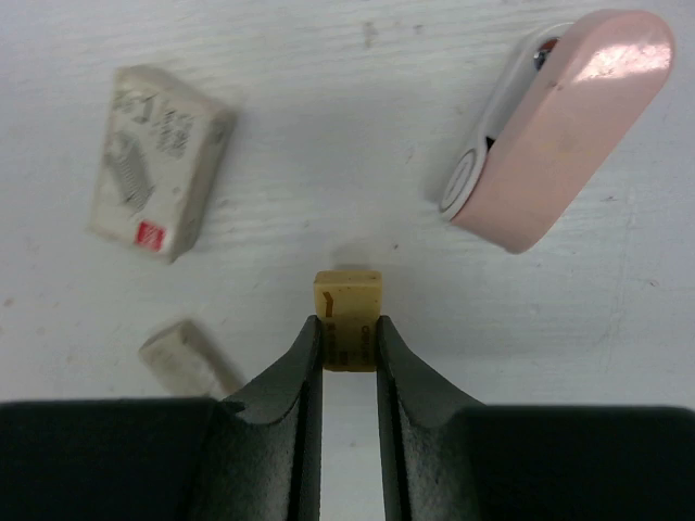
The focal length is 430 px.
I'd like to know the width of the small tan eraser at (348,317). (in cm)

1.9

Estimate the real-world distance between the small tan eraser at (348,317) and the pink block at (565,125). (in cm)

8.3

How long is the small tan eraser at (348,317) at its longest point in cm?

3.4

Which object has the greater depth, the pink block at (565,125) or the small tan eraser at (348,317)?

small tan eraser

